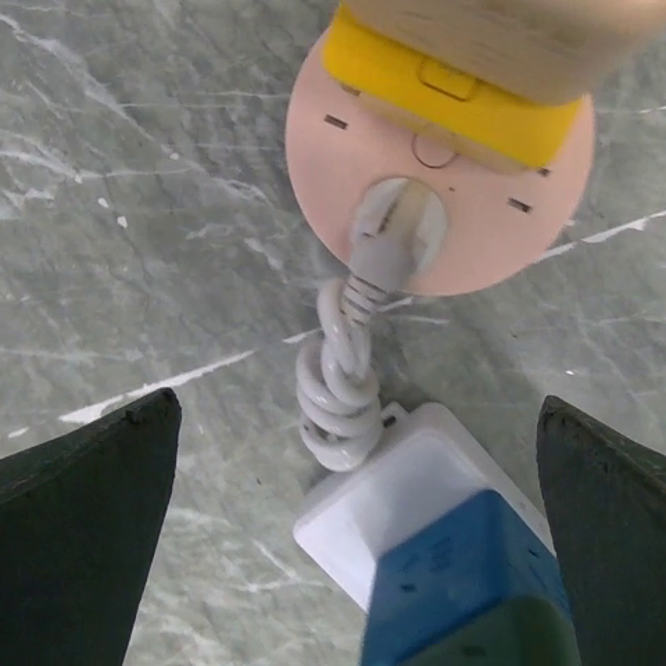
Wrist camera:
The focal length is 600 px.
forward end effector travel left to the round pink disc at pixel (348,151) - 3.6 inches
